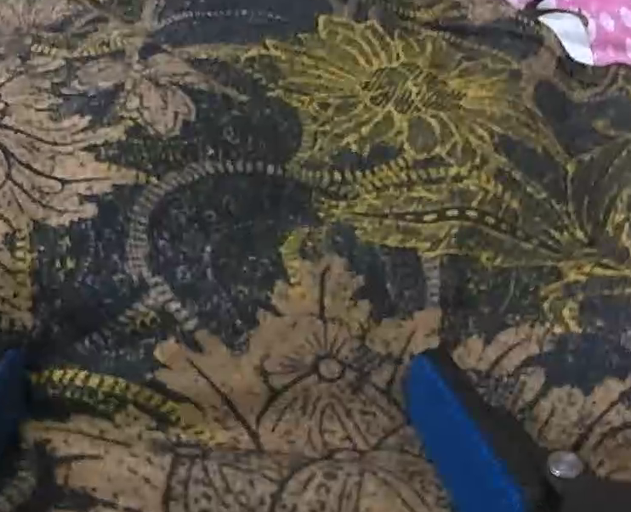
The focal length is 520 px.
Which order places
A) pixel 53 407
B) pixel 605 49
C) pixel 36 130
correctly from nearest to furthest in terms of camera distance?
pixel 53 407, pixel 36 130, pixel 605 49

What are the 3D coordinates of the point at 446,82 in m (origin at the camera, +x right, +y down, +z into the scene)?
(0.046, -0.057, 0.168)

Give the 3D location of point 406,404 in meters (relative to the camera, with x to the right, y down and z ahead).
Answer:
(0.022, 0.034, 0.117)

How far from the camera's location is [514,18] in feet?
0.619

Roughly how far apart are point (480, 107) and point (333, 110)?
50 millimetres

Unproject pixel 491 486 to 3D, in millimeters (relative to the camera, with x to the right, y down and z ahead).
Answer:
(32, 40, 81)

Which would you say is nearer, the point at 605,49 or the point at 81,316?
the point at 81,316

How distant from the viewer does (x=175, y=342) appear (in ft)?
0.364

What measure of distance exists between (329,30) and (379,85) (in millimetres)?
30

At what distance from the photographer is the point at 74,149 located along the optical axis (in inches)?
5.20

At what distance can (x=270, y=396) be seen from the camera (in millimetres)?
111

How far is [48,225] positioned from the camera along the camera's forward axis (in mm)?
117

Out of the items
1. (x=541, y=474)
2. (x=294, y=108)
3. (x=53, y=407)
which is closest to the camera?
(x=541, y=474)

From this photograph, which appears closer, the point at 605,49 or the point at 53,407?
the point at 53,407

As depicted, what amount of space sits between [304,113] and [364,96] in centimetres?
2.2

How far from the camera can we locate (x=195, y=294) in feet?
0.382

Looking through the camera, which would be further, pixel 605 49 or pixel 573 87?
pixel 605 49

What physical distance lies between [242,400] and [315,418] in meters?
0.016

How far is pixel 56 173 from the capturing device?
12.6 centimetres

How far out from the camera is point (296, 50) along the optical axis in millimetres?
168

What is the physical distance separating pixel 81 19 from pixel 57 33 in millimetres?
12

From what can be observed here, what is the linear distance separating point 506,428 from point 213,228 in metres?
0.082

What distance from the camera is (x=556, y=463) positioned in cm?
7.9
